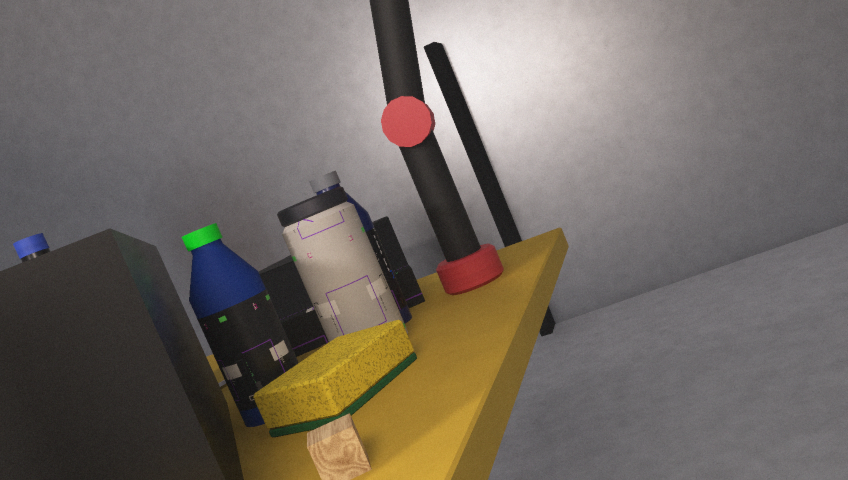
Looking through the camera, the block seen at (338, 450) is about 40.1 centimetres away.
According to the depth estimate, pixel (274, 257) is 360.0 centimetres from the camera.
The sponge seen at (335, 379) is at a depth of 51.5 centimetres.
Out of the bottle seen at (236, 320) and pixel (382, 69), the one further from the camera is pixel (382, 69).
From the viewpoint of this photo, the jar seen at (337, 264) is 64.4 centimetres away.
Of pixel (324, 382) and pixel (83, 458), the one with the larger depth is pixel (324, 382).
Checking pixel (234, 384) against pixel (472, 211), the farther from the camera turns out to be pixel (472, 211).
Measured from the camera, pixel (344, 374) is 52.4 centimetres away.
